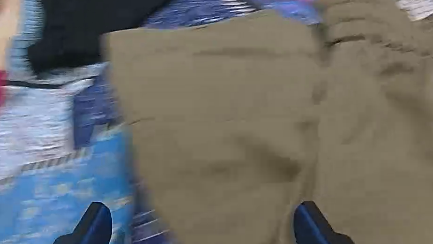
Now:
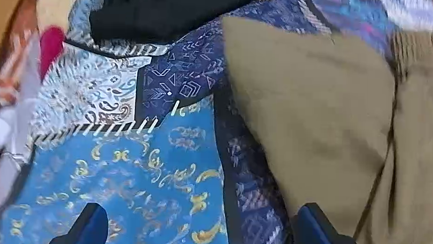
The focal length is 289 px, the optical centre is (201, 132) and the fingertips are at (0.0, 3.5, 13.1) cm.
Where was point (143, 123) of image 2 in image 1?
[80, 151]
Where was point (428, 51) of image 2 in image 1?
[361, 8]
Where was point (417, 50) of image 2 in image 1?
[347, 12]
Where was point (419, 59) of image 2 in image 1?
[349, 22]
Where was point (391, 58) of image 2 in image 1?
[321, 26]
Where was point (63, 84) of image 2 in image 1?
[14, 125]
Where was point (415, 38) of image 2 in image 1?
out of view
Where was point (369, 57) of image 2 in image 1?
[287, 32]
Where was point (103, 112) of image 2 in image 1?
[45, 148]
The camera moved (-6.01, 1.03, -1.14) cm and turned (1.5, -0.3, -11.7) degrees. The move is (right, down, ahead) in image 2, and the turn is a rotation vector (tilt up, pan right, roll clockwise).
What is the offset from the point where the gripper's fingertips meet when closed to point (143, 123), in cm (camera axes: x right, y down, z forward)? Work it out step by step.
Same point in image 1: (80, 151)
Lens distortion: too large to triangulate
Estimated depth: about 25.8 cm
Right of the camera = (x - centre x) * depth / focal length = (143 - 201) * 25.8 / 289 = -5.2 cm
Down from the camera = (y - centre y) * depth / focal length = (123 - 132) * 25.8 / 289 = -0.8 cm
From the fingertips = (right, down, depth) - fingertips = (-5.2, -0.8, 25.8) - (0.0, 3.5, 13.1) = (-5.2, -4.3, 12.7) cm
If I closed now, would that point be between the fingertips? no
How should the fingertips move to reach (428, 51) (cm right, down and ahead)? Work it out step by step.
Same point in image 1: (361, 8)
Lens distortion: too large to triangulate
Estimated depth: about 17.6 cm
Right of the camera: about 18.7 cm
Down from the camera: about -6.7 cm
From the fingertips = (right, down, depth) - fingertips = (18.7, -6.7, 17.6) - (0.0, 3.5, 13.1) = (18.7, -10.2, 4.5) cm
If I closed now, would that point be between the fingertips? no
